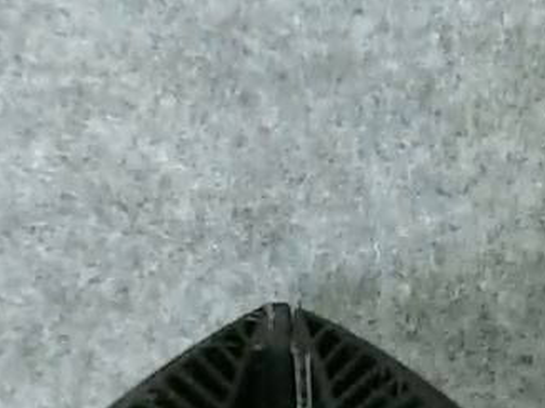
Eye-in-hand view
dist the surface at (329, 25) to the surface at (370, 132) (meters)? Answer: 0.021m
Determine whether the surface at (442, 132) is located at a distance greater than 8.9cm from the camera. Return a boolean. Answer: true
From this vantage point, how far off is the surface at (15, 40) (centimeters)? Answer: 14.2cm
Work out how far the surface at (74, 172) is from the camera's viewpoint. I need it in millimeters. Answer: 139mm
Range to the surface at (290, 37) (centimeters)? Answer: 13.7cm
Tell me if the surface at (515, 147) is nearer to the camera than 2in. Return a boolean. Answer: false
